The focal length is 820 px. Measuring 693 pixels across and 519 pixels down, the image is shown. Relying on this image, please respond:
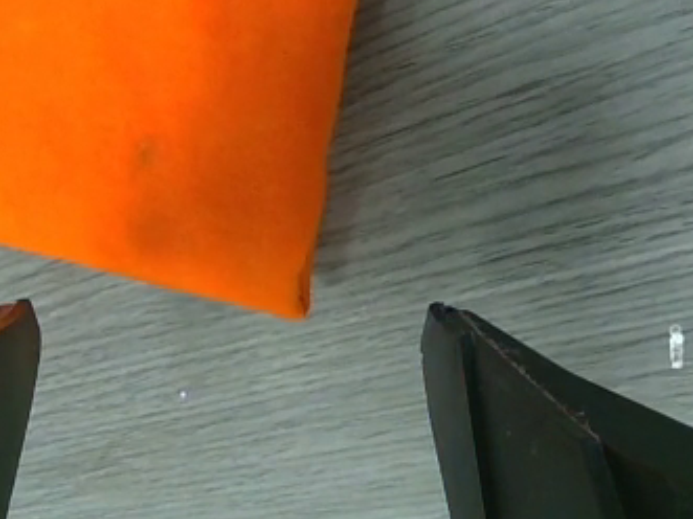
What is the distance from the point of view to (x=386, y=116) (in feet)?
0.534

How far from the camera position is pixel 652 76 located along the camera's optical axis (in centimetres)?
14.6

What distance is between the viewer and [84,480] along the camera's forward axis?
8.75 inches

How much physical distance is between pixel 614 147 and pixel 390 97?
42mm

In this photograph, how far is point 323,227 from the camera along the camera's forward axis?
175 millimetres

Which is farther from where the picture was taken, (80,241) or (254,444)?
(254,444)

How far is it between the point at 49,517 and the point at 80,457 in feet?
0.091

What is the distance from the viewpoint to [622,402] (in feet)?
0.343

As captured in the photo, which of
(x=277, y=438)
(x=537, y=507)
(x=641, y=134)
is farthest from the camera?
(x=277, y=438)

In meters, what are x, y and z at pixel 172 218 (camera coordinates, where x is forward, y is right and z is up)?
(0.158, -0.034, 0.008)

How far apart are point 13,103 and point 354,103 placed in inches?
2.89

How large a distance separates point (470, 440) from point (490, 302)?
0.133ft

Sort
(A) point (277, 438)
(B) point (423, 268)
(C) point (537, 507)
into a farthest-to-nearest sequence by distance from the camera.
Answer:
1. (A) point (277, 438)
2. (B) point (423, 268)
3. (C) point (537, 507)

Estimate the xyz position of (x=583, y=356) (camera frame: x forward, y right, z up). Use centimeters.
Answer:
(16.6, 4.5, -1.9)

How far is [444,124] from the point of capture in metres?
0.160

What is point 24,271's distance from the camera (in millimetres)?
206

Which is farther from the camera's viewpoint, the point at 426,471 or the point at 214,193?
the point at 426,471

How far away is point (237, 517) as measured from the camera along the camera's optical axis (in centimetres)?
20.8

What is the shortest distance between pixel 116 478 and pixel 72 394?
0.085ft

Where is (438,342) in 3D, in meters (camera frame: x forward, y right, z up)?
(0.153, 0.016, -0.015)

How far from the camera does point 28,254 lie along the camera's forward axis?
204mm

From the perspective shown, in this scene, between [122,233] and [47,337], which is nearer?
[122,233]

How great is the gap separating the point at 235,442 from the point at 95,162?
0.257 feet
